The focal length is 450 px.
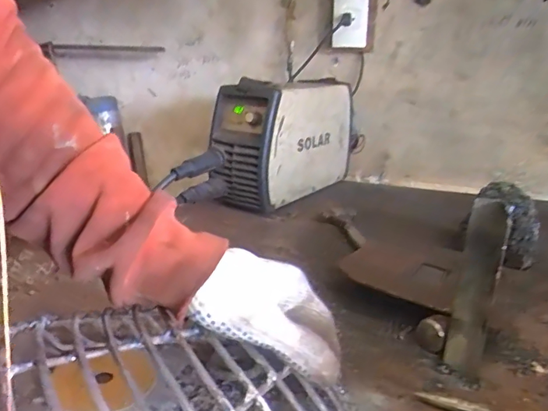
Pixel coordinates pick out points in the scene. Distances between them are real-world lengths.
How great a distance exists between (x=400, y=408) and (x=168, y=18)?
0.99m

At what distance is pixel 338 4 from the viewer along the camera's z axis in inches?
34.77

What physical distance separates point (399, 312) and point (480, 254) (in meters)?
0.14

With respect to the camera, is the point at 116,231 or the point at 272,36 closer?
the point at 116,231

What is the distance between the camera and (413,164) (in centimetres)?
100.2

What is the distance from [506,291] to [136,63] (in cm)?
96.6

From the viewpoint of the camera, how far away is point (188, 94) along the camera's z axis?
1.13m

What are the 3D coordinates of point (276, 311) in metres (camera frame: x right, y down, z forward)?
(0.002, 0.073, 0.311)

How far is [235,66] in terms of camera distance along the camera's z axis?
108.1 cm

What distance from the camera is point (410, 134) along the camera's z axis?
995 mm

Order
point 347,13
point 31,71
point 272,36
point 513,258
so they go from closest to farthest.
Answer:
point 31,71 < point 513,258 < point 347,13 < point 272,36

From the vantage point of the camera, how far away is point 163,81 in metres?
1.14

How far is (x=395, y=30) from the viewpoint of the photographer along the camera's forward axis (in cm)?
91.8

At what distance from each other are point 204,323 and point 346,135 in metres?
0.72

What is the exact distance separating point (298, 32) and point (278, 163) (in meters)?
0.37

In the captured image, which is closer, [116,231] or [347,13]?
[116,231]

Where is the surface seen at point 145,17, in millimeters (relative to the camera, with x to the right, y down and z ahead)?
(-303, -442, 1067)

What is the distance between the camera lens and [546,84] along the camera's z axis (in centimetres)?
85.5

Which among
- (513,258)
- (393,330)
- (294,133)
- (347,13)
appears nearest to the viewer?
(393,330)

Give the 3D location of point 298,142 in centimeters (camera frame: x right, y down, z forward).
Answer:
(4.4, -11.3, 81.6)

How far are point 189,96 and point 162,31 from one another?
0.16m

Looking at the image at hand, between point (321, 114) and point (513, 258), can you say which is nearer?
point (513, 258)

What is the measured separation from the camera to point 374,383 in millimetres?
410
